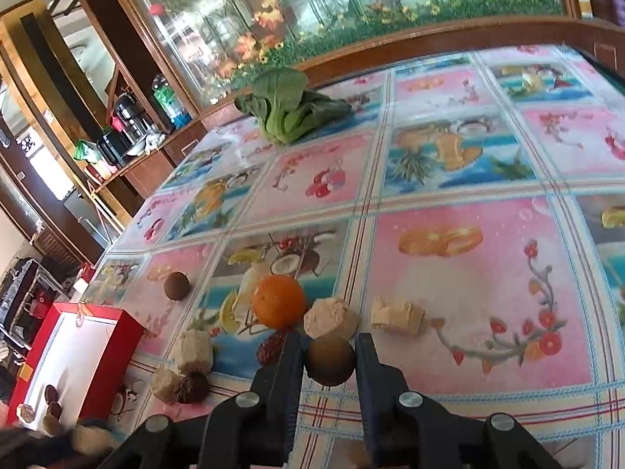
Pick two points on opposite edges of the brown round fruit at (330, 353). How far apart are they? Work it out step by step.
Physical size ≈ 2.0 cm
Opposite edges: (330, 334), (330, 387)
Apparent size = 387 - 334 = 53 px
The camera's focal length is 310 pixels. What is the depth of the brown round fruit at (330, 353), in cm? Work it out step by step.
Depth = focal length × physical size / apparent size = 310 × 2.0 / 53 = 11.7 cm
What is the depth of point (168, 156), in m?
1.313
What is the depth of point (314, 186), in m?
0.281
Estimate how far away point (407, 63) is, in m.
0.422
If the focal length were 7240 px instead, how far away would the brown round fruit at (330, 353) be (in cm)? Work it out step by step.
Depth = focal length × physical size / apparent size = 7240 × 2.0 / 53 = 273.2 cm
